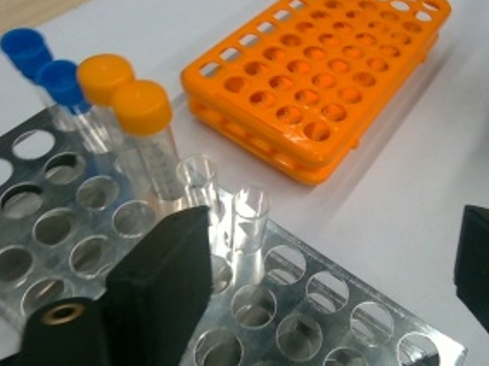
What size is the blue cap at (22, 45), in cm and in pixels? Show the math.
Real size ≈ 1.9 cm
Edge pixels: (8, 31), (42, 65)
Apparent size = sqrt((42 - 8)^2 + (65 - 31)^2) = 48 px
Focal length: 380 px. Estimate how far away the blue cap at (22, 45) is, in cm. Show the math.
Distance = focal length * real size / apparent size = 380 * 1.9 / 48 = 15.0 cm
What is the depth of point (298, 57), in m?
0.284
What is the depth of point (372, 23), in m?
0.322
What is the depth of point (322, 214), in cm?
27.3
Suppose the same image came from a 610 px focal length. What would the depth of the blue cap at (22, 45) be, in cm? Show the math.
Distance = focal length * real size / apparent size = 610 * 1.9 / 48 = 24.1 cm
